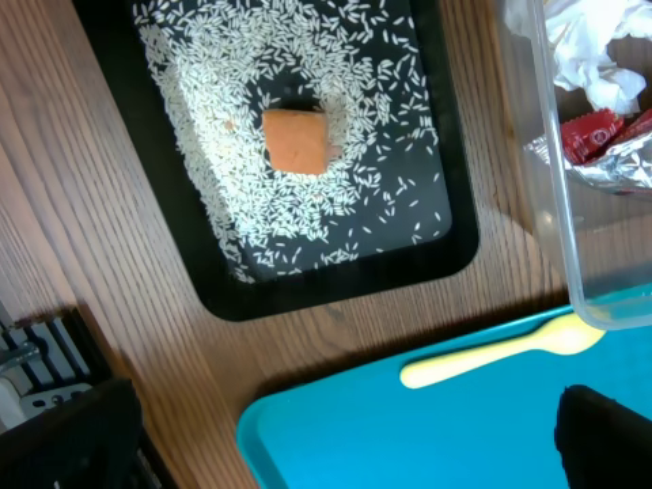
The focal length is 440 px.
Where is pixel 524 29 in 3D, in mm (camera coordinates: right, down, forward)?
(104, -112, 223)

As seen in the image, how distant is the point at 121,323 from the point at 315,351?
15.7 cm

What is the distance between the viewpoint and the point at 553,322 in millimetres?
313

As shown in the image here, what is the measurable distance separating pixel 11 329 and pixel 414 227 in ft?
1.041

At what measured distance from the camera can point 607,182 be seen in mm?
253

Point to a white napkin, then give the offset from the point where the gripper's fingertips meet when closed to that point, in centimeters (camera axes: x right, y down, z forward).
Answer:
(583, 52), offset (12.8, -13.2, 12.2)

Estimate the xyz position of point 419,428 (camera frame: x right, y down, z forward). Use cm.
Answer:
(7.9, 15.5, 36.6)

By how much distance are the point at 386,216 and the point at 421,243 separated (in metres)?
0.032

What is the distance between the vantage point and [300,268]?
1.067 ft

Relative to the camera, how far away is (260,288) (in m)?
0.329

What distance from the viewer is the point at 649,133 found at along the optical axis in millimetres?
222

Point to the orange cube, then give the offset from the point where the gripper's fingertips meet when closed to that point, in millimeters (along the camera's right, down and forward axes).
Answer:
(296, 140), offset (-21, -97, 173)

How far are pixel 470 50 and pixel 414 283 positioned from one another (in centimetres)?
14.8

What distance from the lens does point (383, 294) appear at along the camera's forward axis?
0.330 m

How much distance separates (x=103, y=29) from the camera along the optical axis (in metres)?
0.262

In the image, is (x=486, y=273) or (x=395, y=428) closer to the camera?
(x=486, y=273)

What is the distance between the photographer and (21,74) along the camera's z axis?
0.298 meters

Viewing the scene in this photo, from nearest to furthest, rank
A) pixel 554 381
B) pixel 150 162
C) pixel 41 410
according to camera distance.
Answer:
1. pixel 150 162
2. pixel 554 381
3. pixel 41 410

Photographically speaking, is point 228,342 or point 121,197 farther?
point 228,342
